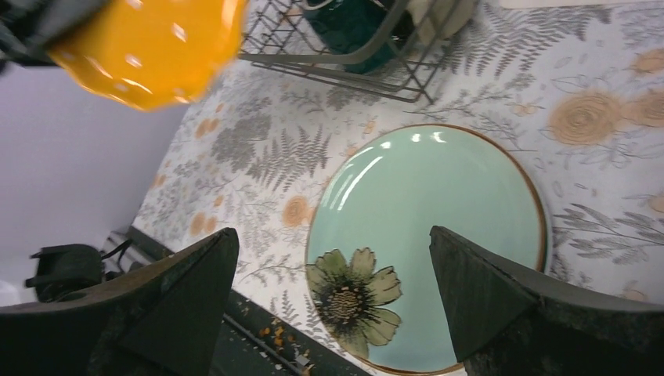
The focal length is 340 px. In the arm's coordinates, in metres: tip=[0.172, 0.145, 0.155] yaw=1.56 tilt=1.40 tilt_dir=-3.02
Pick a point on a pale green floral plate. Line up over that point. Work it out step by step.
Pale green floral plate: pixel (432, 175)
Spot straight below the gripper: (458, 289)
Error right in the image: about -0.002 m
Error up in the image: about 0.095 m
Image right, in the arm's axes = (cos(yaw), sin(yaw)) = (cos(1.56), sin(1.56)) = (0.011, 1.000)
Image up, in the arm's axes = (-sin(yaw), cos(yaw)) = (-1.000, 0.011)
Move = error right * image right + error up * image up = -0.002 * (0.011, 1.000) + 0.095 * (-1.000, 0.011) = (-0.095, -0.001) m
Target = tip + move = (0.172, 0.145) + (-0.095, -0.001) = (0.077, 0.144) m
Length of the move = sqrt((-0.095)^2 + (-0.001)^2) = 0.095 m
Lined up before moving (within 0.02 m)? 0.095 >= 0.02, so no
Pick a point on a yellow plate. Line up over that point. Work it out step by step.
Yellow plate: pixel (146, 54)
Spot straight below the gripper: (458, 289)
Error right in the image: about -0.155 m
Error up in the image: about 0.175 m
Image right, in the arm's axes = (cos(yaw), sin(yaw)) = (cos(1.56), sin(1.56)) = (0.011, 1.000)
Image up, in the arm's axes = (-sin(yaw), cos(yaw)) = (-1.000, 0.011)
Move = error right * image right + error up * image up = -0.155 * (0.011, 1.000) + 0.175 * (-1.000, 0.011) = (-0.177, -0.153) m
Target = tip + move = (0.172, 0.145) + (-0.177, -0.153) = (-0.005, -0.008) m
Length of the move = sqrt((-0.177)^2 + (-0.153)^2) = 0.234 m
Lined up before moving (within 0.02 m)? 0.234 >= 0.02, so no
